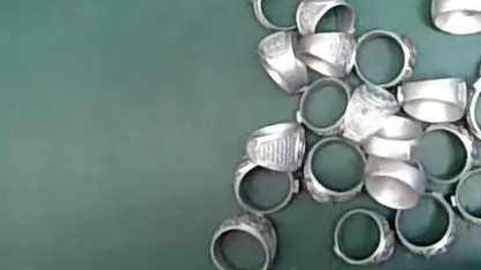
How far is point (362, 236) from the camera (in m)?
0.286
